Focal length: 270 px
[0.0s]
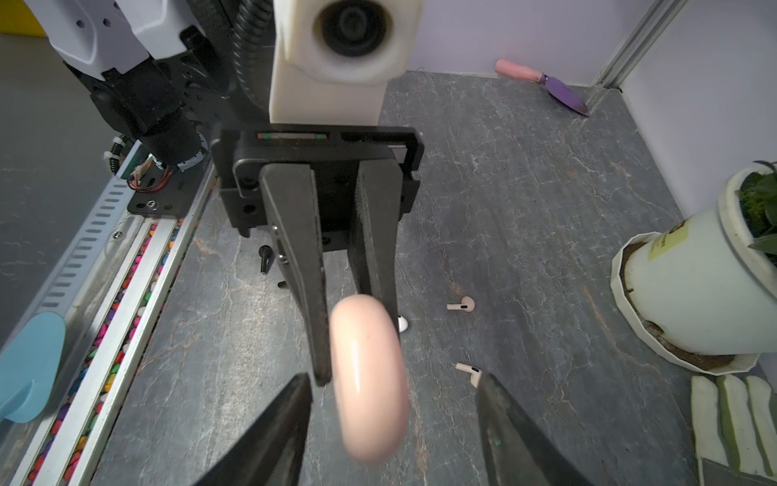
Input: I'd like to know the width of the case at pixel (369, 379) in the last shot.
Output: around 2.4 centimeters
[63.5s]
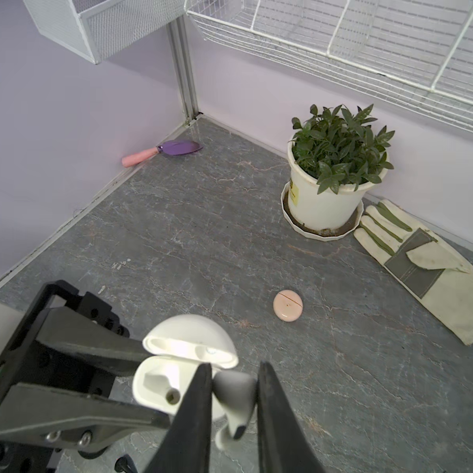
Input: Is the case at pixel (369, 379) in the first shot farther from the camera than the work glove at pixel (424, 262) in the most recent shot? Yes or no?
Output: no
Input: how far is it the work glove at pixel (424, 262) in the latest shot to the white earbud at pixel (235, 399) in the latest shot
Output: around 52.8 centimeters
